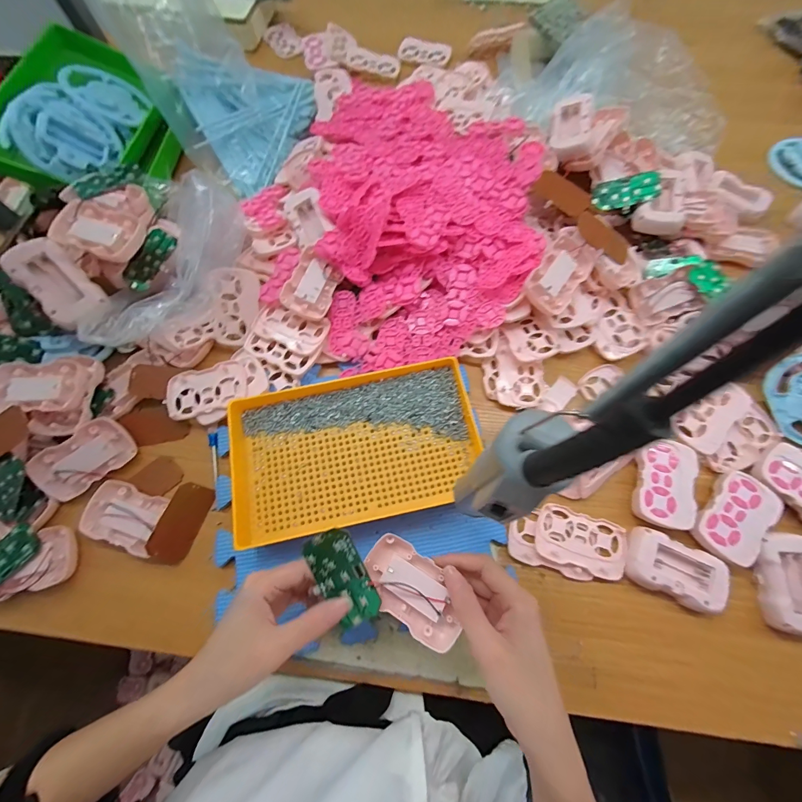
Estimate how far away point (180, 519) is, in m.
0.354
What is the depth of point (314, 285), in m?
0.407
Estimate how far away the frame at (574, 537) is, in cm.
35.4
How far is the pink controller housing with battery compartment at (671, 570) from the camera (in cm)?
34.0
